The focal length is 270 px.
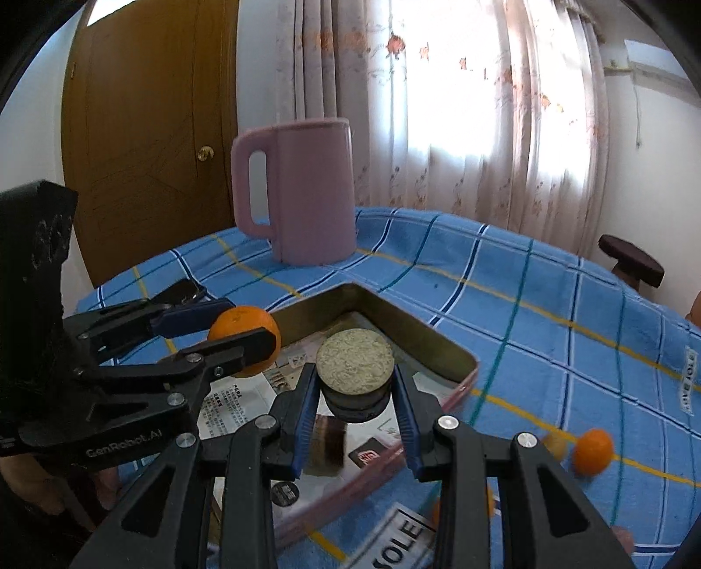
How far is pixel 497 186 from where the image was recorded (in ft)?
3.645

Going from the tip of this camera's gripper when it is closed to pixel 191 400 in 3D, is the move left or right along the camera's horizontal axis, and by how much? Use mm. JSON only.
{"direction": "left", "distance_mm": 61}

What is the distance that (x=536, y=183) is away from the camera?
1.191 metres

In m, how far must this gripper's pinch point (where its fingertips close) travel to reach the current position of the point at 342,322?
0.142

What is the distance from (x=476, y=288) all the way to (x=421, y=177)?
882 millimetres

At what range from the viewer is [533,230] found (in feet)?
4.356

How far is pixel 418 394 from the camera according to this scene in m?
0.093

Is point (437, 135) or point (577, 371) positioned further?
point (437, 135)

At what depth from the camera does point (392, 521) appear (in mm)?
117

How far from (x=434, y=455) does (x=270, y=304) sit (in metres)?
0.265

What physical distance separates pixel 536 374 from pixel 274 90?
0.999m

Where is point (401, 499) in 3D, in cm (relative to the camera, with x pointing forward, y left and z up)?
(13.0, -2.9, -12.1)

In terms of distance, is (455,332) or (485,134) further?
(485,134)

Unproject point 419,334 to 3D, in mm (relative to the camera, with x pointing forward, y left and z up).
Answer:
(209, -53, -26)

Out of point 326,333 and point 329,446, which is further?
point 326,333

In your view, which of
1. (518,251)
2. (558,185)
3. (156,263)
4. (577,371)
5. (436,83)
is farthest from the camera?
(558,185)

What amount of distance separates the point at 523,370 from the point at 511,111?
1306 millimetres

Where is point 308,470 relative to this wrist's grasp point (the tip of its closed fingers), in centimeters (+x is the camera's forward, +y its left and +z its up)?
(1.8, 3.0, -7.3)

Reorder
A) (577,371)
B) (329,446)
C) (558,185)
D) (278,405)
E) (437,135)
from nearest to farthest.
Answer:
(278,405), (329,446), (577,371), (437,135), (558,185)

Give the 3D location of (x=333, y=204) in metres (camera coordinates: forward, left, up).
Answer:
(0.363, 0.028, 0.137)

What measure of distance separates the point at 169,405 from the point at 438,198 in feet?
4.073

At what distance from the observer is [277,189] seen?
0.347 meters

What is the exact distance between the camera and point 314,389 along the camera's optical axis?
0.103 meters

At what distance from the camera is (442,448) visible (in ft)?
0.228

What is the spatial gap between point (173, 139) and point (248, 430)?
1.074 meters

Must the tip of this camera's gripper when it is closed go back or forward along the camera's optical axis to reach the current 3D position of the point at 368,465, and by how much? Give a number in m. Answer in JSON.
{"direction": "back", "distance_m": 0.019}

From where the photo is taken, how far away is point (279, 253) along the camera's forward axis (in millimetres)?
400
